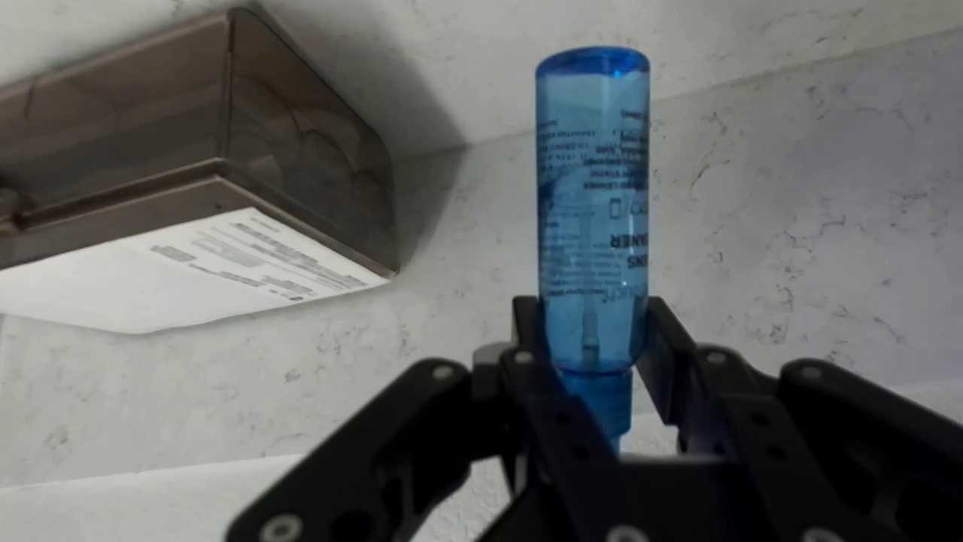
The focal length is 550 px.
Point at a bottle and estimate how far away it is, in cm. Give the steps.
Pixel: (593, 77)
Edge pixels: (538, 247), (647, 248)
Apparent size = √((647 − 538)² + (248 − 247)²) = 109 px
True size ≈ 2.9 cm
Depth = focal length × true size ÷ apparent size = 550 × 2.9 ÷ 109 = 14.6 cm
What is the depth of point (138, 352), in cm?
33.7
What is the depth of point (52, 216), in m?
0.196
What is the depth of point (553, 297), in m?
0.152
